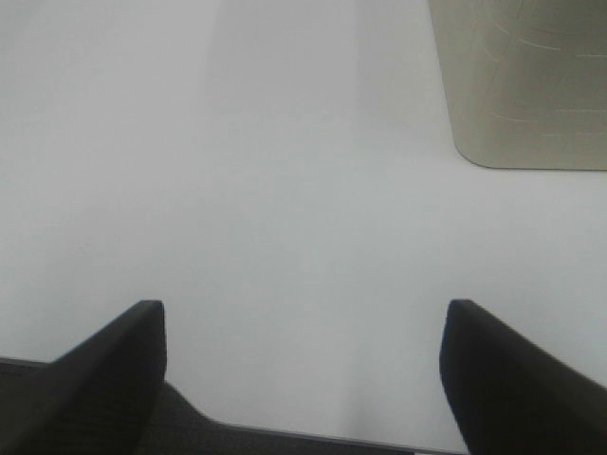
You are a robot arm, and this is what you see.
[request] 0.3 m: is pixel (255,160) farther than that from the camera? Reply YES or NO.
[reply] YES
[request] 0.84 m: is pixel (568,262) farther than that from the camera? Reply YES or NO.
[reply] NO
[request] 0.82 m: is pixel (559,153) farther than that from the camera? Reply YES or NO.
[reply] NO
[request] 0.6 m: is pixel (246,280) farther than that from the camera? Reply YES or NO.
[reply] NO
[request] 0.2 m: is pixel (350,416) farther than that from the camera? Reply YES or NO.
[reply] YES
[request] 0.89 m: is pixel (114,259) farther than that from the camera? Reply YES or NO.
[reply] NO
[request] What's the distance to pixel (7,314) from the camera position (m)?
[reply] I'd estimate 0.341 m.
[request] Between pixel (350,416) and pixel (246,280), what's the distance (m)?
[reply] roughly 0.118 m
